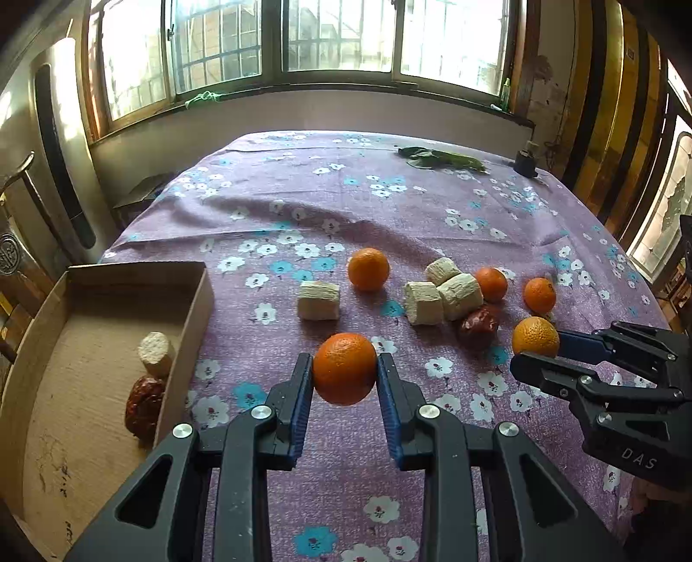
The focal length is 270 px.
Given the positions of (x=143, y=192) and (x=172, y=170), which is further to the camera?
(x=172, y=170)

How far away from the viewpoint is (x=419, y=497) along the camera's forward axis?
11.8cm

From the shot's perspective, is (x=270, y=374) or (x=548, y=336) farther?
(x=270, y=374)

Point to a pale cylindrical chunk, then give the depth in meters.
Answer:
(155, 352), 0.154 meters

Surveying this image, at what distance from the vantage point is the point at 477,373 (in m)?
0.177

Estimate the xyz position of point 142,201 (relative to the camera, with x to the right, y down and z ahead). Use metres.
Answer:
(-1.041, -0.460, 1.011)

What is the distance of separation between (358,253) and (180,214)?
0.275 m

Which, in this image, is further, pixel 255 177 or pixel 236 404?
pixel 255 177

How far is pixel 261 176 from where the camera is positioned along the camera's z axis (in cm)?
40.2

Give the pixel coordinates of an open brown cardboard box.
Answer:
(190, 311)

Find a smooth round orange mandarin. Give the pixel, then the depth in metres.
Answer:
[344, 368], 0.107 metres

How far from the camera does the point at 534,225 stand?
0.339 meters

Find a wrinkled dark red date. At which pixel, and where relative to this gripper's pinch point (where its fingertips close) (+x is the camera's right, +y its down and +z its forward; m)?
[144,404], offset (-0.127, 0.037, -0.010)

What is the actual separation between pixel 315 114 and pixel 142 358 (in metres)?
1.275

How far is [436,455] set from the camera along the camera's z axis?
60mm

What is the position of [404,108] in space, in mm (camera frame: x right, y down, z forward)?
(276, -857, 1011)

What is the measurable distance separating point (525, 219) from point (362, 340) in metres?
0.390

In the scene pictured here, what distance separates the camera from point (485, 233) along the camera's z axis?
1.004 ft

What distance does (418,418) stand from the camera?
7.6 centimetres

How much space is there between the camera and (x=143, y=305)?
7.76 inches

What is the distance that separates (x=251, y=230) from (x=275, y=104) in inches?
44.16
